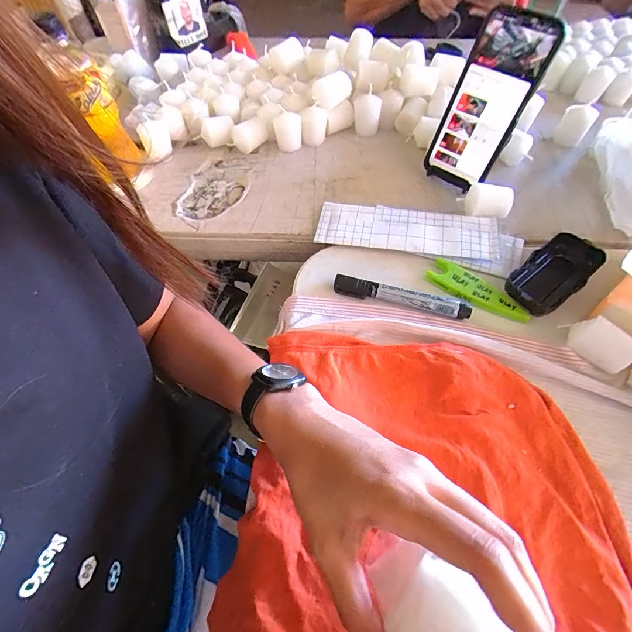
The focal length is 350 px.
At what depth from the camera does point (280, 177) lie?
18.14 inches

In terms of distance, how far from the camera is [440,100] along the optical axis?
1.631 ft

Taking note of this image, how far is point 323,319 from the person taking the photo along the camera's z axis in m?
0.343

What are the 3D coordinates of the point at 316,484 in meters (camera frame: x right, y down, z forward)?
(0.000, 0.090, 0.185)

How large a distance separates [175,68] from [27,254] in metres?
0.578

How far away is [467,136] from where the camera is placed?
0.407 m

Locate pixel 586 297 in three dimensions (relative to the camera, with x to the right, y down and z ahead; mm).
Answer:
(267, -18, 342)

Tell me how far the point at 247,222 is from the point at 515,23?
0.350 meters

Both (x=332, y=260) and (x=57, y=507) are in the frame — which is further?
(x=332, y=260)

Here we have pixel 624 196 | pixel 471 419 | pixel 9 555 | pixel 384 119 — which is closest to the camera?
pixel 9 555

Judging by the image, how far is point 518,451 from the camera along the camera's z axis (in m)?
0.276

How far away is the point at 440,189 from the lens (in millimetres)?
442

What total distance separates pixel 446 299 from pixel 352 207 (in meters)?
0.164

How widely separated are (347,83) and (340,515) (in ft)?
1.696

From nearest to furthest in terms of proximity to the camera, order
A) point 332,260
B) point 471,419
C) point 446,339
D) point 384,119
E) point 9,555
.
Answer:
point 9,555
point 471,419
point 446,339
point 332,260
point 384,119

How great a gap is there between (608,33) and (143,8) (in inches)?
33.88

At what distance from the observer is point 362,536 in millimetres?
175

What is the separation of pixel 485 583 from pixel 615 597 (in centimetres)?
17.2

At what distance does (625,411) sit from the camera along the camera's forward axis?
0.963 ft

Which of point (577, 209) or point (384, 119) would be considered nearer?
point (577, 209)

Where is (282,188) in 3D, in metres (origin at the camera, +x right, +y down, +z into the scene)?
(-0.043, -0.165, 0.448)

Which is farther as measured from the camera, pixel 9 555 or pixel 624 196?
pixel 624 196

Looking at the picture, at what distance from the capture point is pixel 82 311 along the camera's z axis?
21.2 centimetres
